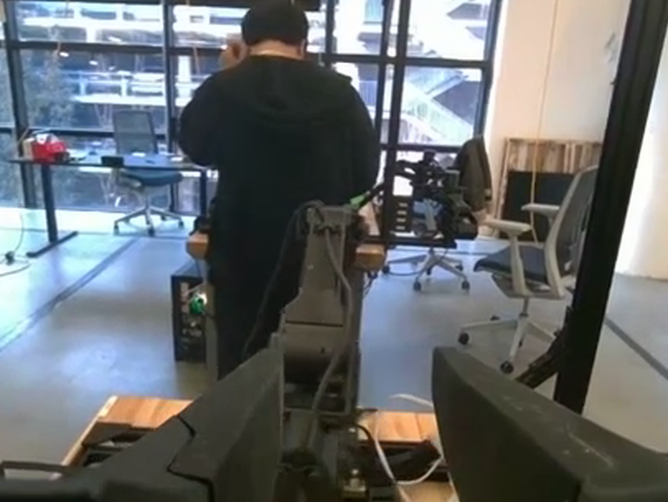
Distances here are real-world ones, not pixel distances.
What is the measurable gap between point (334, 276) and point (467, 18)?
187.16 inches

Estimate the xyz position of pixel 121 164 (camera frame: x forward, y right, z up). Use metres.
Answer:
(4.339, -1.744, 0.709)

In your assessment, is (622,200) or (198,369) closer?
(622,200)

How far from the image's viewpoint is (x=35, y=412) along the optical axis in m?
2.29

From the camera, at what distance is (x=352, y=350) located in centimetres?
47.6

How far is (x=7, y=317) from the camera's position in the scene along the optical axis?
124.66 inches

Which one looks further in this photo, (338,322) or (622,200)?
(622,200)

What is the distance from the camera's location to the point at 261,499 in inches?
3.17

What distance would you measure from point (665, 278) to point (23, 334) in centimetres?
479.7

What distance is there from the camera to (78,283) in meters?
3.75

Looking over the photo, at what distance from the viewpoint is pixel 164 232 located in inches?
197.17

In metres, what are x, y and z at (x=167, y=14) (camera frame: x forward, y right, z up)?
(4.481, -1.395, 1.979)

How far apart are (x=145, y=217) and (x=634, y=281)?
4309mm

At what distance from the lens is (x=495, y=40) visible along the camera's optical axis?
185.51 inches

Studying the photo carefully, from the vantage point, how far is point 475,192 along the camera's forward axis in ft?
10.44

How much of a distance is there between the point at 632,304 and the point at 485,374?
4.52 meters

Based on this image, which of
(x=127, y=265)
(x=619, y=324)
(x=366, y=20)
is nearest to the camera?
(x=619, y=324)

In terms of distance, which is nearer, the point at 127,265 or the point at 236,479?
the point at 236,479

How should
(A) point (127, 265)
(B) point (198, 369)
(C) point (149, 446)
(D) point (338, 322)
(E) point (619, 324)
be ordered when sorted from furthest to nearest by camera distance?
(A) point (127, 265), (E) point (619, 324), (B) point (198, 369), (D) point (338, 322), (C) point (149, 446)

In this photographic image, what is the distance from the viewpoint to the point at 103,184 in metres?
4.82

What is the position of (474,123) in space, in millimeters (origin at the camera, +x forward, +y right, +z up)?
(4903, 1260, 1149)

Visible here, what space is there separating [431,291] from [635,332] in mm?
1365

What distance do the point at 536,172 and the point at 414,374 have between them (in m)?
2.85
